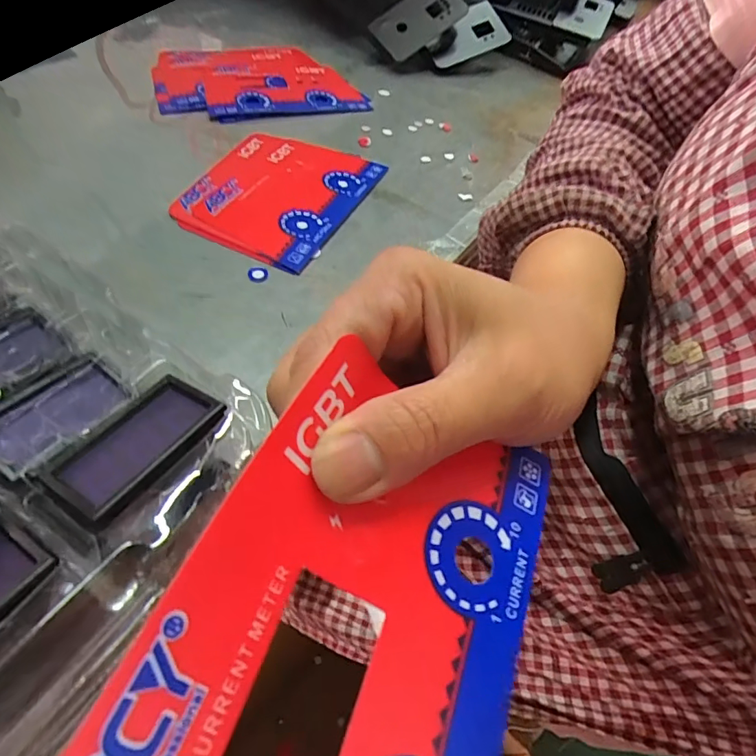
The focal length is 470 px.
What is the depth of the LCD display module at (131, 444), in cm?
13.1
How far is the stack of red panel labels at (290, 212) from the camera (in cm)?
33.7
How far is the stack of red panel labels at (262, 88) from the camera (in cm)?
41.7
